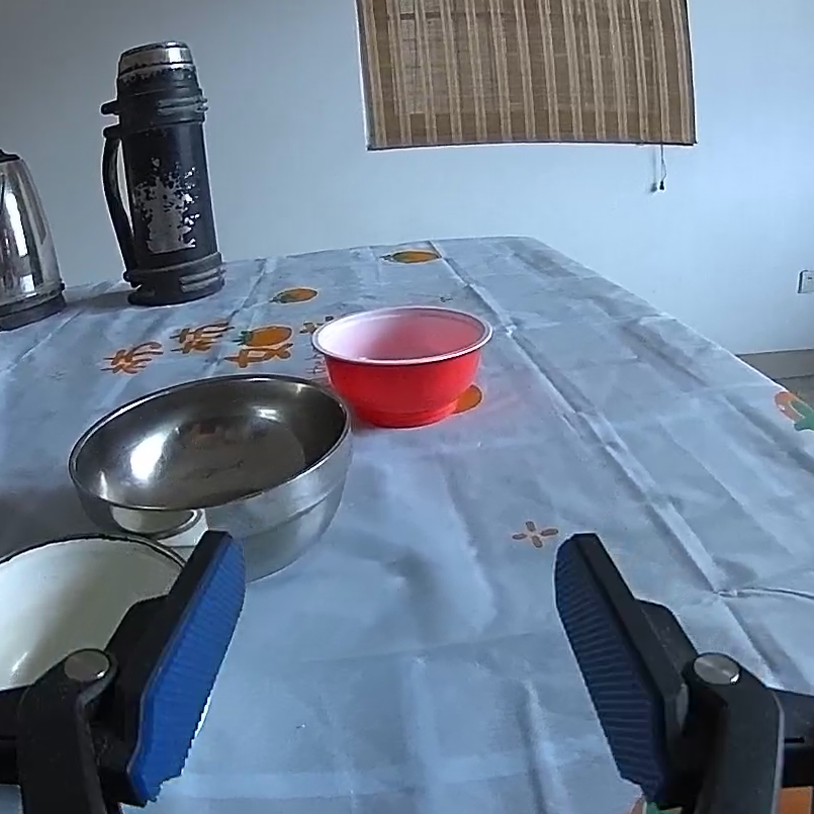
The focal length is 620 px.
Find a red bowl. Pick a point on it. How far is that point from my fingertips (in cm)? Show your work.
Where the fingertips would meet: at (400, 552), depth ≈ 12.9 cm
Red bowl: at (402, 367), depth ≈ 35.5 cm
Ahead = object depth - fingertip depth = 35.5 - 12.9 = 22.6 cm
Right of the fingertips ≈ 0.3 cm
Down from the fingertips ≈ -4.4 cm
Straight-line distance = √(ahead² + right² + down²) = √(22.6² + 0.3² + (-4.4)²) = 23.0 cm
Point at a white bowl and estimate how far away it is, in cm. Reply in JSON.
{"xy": [49, 601], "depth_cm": 20.9}
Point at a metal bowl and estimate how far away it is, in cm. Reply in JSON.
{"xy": [257, 450], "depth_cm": 28.9}
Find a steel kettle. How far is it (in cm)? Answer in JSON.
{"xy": [10, 285], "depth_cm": 72.6}
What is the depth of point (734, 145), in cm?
197.4
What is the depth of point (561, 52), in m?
1.855
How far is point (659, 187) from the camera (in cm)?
202.7
